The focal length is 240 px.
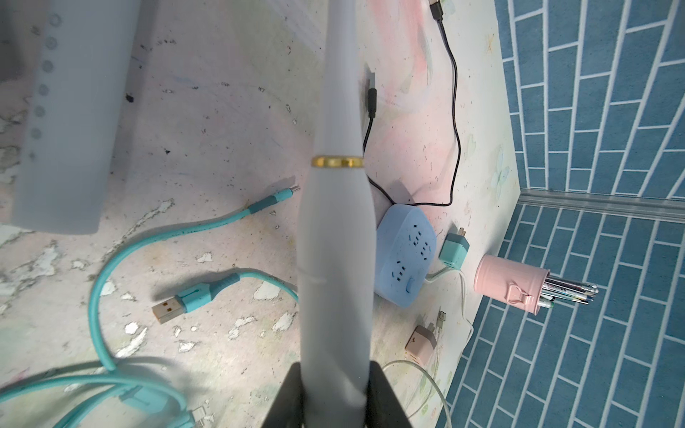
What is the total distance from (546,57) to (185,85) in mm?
532

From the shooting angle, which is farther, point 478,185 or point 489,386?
point 489,386

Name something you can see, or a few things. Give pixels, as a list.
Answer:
- electric toothbrush [335, 259]

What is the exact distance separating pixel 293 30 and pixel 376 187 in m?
0.143

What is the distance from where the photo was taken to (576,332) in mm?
550

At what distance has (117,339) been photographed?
0.132 meters

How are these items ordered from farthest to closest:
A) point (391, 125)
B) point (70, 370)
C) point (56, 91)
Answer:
point (391, 125)
point (70, 370)
point (56, 91)

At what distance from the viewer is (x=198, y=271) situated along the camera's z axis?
15.2cm

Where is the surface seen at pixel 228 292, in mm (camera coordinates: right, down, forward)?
(-74, 41, 169)

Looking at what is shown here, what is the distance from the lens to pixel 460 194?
1.307 ft

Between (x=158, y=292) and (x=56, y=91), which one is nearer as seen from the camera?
(x=56, y=91)

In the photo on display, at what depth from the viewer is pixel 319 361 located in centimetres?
7.0

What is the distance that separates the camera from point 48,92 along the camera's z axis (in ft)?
0.315

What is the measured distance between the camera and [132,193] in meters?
0.123

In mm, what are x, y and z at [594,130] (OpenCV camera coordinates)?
(489, -176, 452)

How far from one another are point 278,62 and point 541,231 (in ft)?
2.648

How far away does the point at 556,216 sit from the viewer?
0.661 meters

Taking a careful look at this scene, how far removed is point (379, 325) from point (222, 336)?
0.666 ft
